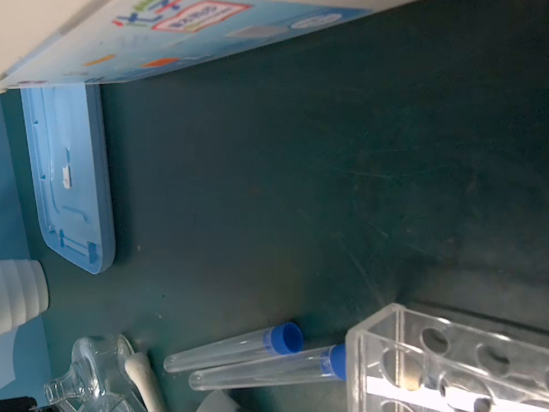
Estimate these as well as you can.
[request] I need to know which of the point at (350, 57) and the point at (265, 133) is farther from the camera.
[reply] point at (265, 133)
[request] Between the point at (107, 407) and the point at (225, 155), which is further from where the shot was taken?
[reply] point at (107, 407)
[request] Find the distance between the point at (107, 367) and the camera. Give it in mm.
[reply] 375
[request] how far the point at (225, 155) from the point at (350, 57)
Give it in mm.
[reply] 94
